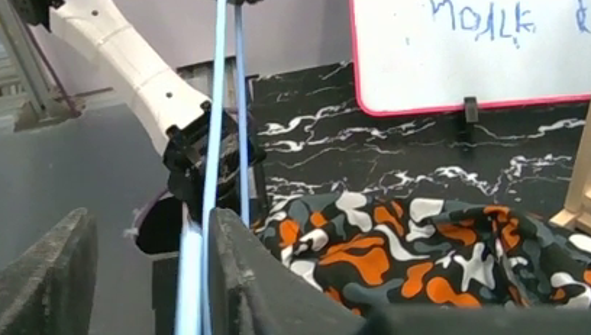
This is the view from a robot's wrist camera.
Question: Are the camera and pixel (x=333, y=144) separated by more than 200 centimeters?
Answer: No

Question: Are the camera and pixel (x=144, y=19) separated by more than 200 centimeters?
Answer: No

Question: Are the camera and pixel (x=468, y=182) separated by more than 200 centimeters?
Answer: No

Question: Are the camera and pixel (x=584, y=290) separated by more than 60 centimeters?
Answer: No

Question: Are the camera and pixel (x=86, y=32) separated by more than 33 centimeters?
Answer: Yes

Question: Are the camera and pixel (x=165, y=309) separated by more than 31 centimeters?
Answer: Yes

